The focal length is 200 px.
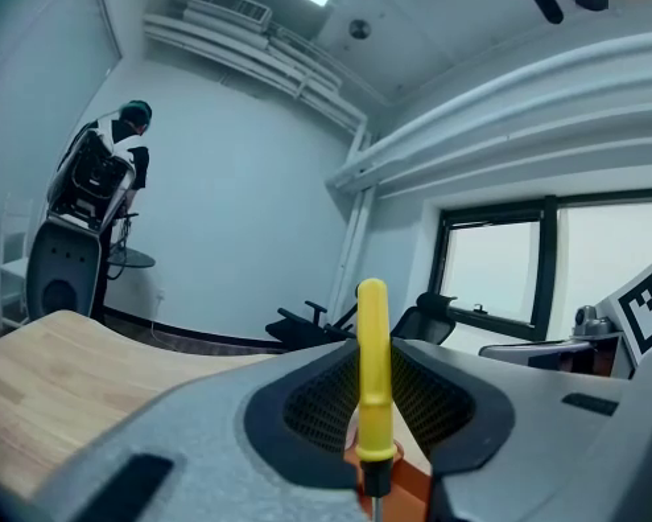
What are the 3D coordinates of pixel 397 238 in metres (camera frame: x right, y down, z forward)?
(0.632, -0.195, 1.675)

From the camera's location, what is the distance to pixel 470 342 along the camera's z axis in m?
1.162

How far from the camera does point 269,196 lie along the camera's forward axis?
200.2 cm

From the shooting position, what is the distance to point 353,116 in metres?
1.900

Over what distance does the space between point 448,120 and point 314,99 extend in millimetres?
1552

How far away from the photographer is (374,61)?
150.3cm

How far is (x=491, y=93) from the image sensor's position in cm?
54.1

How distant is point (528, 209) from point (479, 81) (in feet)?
4.068

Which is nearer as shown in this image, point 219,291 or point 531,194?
point 531,194

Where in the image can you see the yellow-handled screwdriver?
(371, 366)

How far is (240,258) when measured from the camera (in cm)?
194.8

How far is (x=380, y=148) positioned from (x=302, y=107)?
142.6 cm

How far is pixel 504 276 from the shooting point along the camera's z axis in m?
1.039

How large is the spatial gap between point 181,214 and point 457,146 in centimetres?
231.7

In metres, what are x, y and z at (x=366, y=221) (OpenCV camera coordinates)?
(0.393, -0.393, 1.920)

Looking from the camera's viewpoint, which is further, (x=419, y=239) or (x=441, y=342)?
(x=419, y=239)

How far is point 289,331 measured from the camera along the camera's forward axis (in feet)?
4.932

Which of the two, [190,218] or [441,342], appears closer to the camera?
[441,342]
